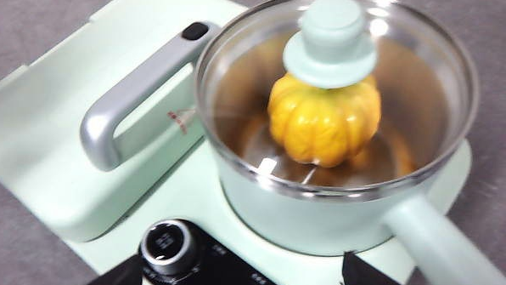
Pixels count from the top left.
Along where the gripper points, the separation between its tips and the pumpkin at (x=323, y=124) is 15 cm.
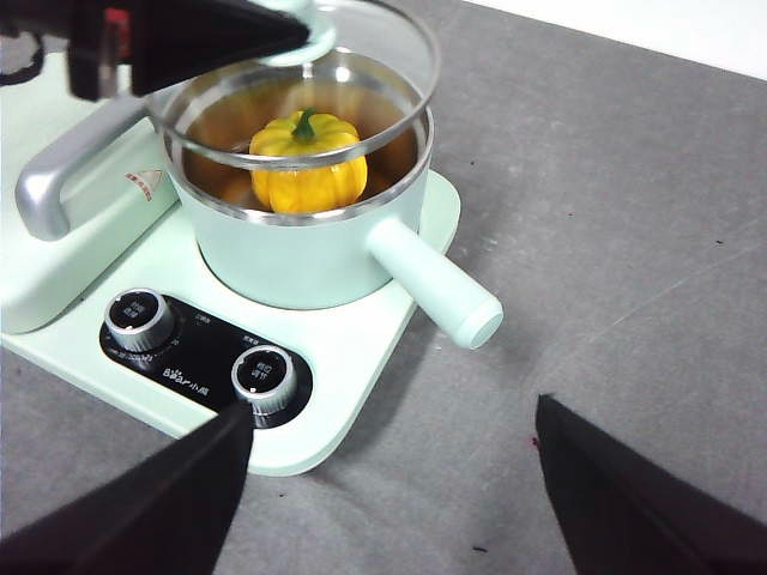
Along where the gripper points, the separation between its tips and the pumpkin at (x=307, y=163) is 19 cm.
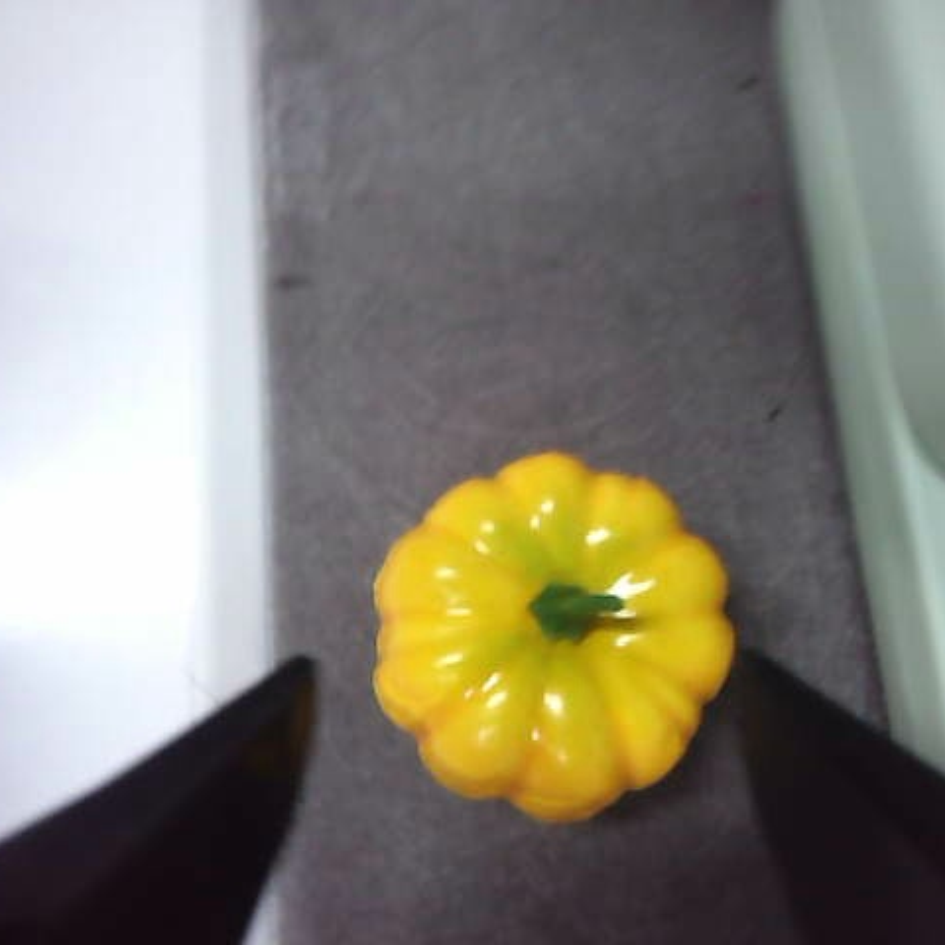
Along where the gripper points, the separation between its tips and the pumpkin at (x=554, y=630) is 5 cm.
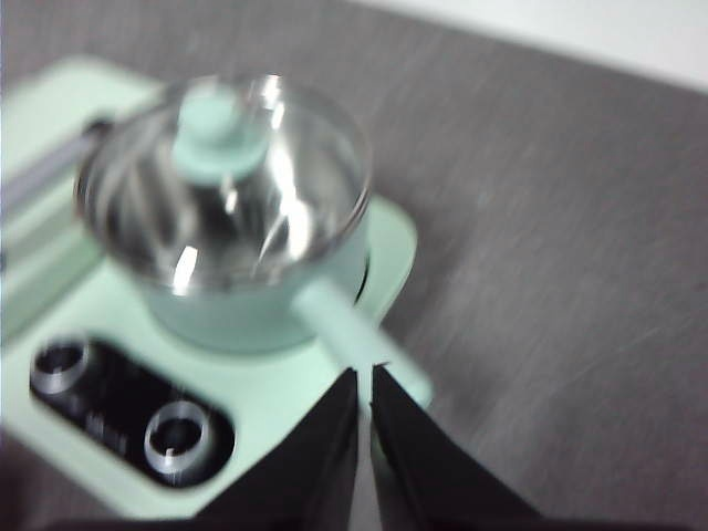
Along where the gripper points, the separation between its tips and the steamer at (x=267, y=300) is 12 cm.
